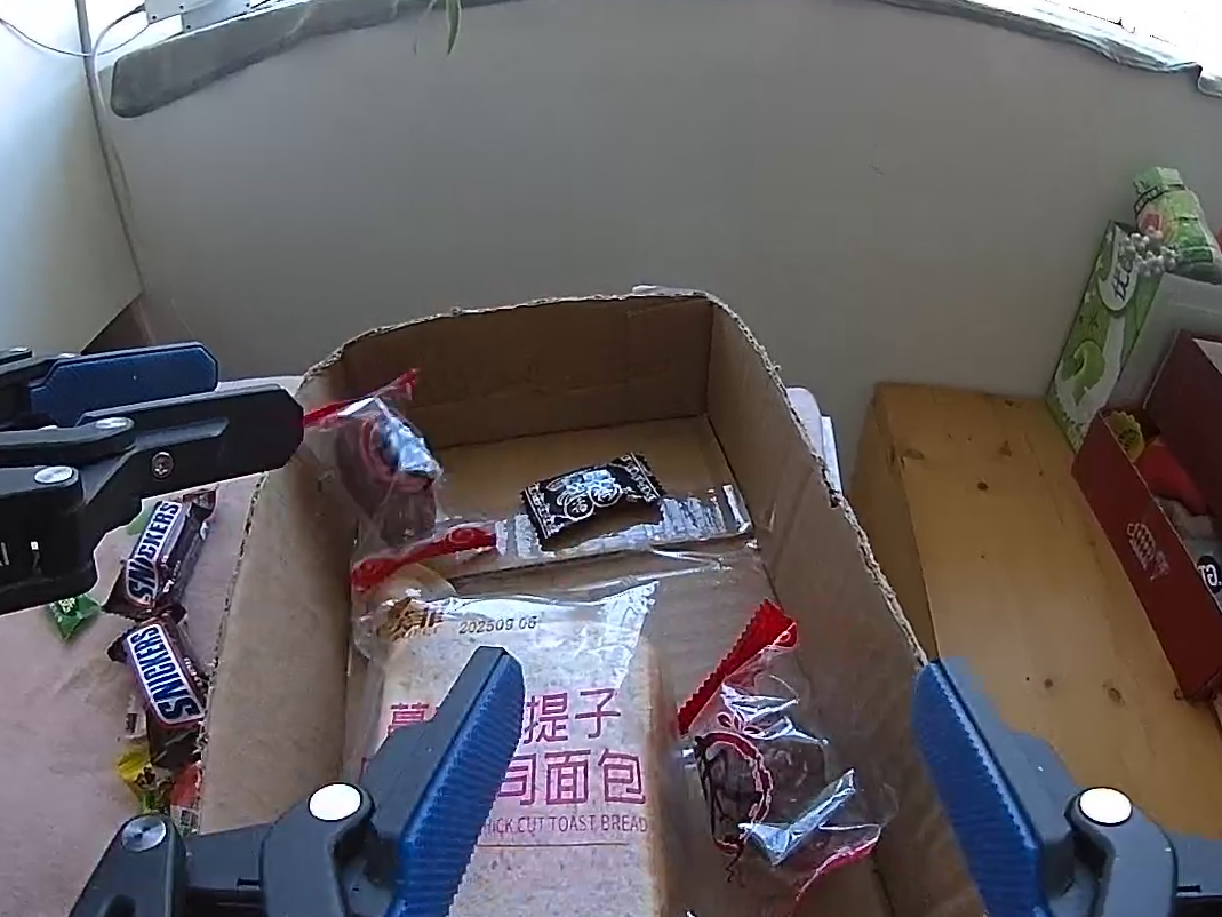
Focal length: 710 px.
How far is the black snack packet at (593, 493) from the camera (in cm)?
27.6
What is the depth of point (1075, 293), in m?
0.699
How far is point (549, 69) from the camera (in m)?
0.555
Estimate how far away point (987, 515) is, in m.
0.649
